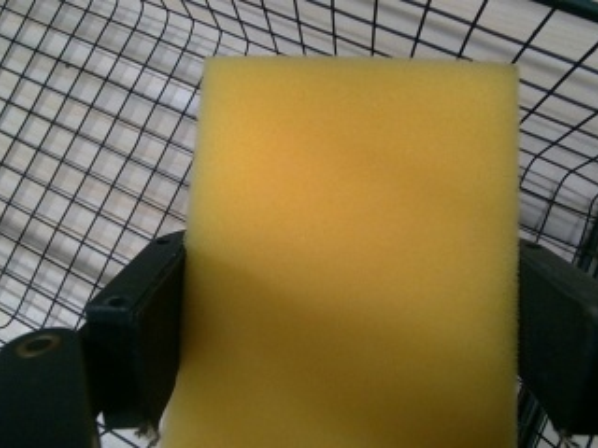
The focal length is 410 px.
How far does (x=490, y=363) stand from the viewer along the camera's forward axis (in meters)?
0.078

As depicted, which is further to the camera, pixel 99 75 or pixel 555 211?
pixel 99 75

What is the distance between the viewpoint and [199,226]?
84mm

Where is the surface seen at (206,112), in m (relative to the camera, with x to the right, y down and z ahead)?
(-0.019, -0.023, 0.085)

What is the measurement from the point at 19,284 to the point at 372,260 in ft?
0.528

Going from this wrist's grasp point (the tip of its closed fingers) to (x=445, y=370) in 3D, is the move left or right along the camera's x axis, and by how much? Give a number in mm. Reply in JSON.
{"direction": "right", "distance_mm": 19}

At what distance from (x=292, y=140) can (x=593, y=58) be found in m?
0.147

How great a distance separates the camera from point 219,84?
0.085 meters

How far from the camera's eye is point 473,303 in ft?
0.260

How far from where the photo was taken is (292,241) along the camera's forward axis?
82 millimetres

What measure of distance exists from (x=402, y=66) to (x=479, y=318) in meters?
0.053

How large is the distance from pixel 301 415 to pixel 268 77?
0.068 m

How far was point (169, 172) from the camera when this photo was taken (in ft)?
0.556

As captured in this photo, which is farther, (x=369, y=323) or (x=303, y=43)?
(x=303, y=43)

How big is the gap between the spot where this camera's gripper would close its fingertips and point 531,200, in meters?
0.090

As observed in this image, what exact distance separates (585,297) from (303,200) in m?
0.052

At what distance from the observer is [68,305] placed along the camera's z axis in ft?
0.545

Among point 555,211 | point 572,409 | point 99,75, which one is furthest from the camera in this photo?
point 99,75

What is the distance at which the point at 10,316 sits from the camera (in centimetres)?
16.9

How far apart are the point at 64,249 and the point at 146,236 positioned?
0.120 feet

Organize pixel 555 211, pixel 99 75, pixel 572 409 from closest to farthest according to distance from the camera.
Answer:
pixel 572 409 → pixel 555 211 → pixel 99 75

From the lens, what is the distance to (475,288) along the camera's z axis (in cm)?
7.9

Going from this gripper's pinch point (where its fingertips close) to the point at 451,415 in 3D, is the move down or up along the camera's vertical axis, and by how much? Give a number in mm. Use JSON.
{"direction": "down", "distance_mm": 30}

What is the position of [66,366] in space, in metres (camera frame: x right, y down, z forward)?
(-0.033, 0.020, 0.058)

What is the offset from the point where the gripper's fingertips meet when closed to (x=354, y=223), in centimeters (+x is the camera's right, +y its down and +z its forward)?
(0.2, -0.7, -3.1)

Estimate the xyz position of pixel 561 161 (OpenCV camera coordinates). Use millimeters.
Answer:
(100, -24, 153)
